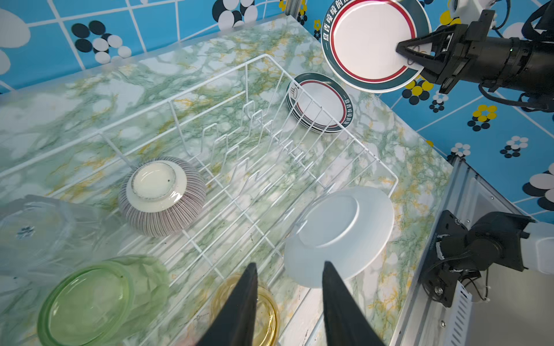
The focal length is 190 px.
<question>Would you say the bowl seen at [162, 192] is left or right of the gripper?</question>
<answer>left</answer>
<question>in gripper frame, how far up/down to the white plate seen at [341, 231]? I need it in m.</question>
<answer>0.099 m down</answer>
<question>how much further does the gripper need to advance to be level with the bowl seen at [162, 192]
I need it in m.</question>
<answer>0.145 m</answer>
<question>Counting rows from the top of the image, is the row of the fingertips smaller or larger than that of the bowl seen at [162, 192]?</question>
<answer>larger</answer>
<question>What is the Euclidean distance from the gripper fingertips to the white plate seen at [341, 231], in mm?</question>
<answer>171 mm</answer>
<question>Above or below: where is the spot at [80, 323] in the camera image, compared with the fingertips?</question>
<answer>below</answer>
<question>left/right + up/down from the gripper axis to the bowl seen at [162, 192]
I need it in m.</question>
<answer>0.160 m left; 0.058 m down</answer>
